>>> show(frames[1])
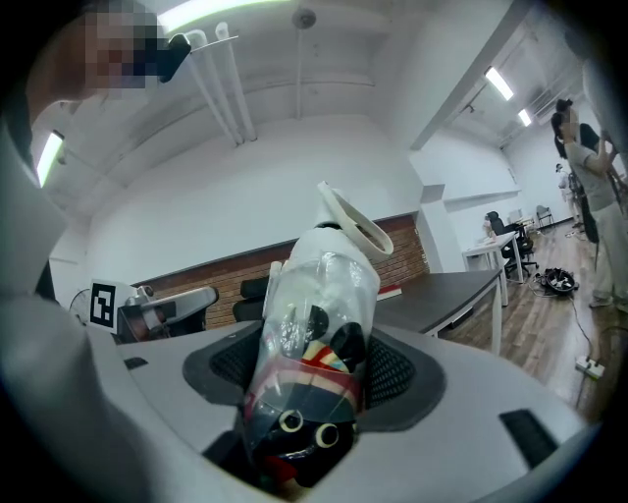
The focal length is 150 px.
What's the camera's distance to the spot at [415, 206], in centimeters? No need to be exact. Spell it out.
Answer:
One hundred fifty centimetres
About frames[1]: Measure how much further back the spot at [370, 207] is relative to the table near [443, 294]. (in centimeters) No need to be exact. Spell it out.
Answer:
Seventy-six centimetres
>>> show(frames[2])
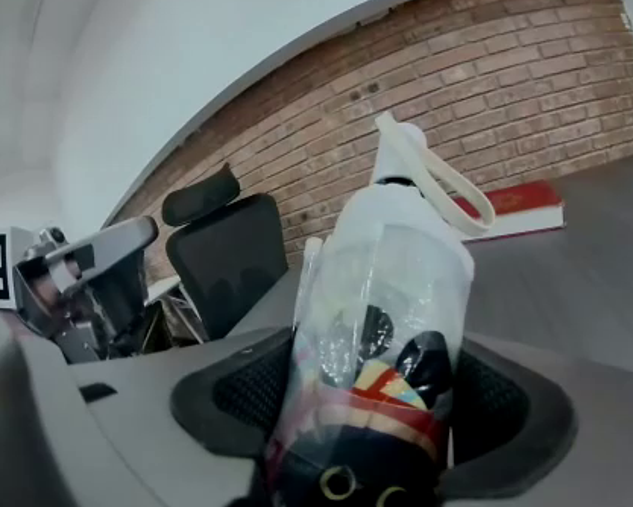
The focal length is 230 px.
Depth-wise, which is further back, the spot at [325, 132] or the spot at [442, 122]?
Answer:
The spot at [325, 132]
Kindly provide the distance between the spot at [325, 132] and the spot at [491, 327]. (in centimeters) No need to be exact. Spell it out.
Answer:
Eighty-two centimetres
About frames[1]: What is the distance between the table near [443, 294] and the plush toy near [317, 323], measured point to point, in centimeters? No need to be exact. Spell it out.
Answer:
One hundred centimetres
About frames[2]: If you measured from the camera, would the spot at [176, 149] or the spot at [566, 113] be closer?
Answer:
The spot at [566, 113]
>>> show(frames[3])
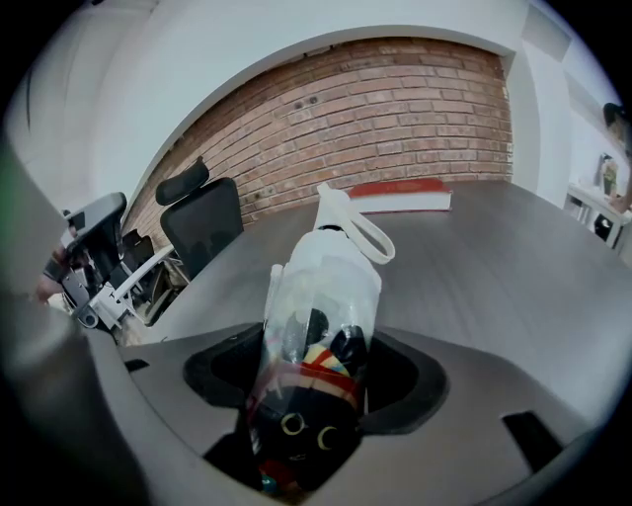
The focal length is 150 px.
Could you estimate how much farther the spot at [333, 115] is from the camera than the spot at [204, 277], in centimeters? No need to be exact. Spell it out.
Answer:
Seventeen centimetres
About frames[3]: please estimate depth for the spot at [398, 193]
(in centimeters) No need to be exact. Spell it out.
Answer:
Thirty-four centimetres
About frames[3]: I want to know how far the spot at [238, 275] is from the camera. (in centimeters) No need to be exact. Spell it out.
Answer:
Thirty-two centimetres
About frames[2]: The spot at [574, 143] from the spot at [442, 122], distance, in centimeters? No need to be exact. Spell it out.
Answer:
Fifty centimetres
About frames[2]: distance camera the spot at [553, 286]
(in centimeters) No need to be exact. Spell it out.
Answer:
Twenty centimetres
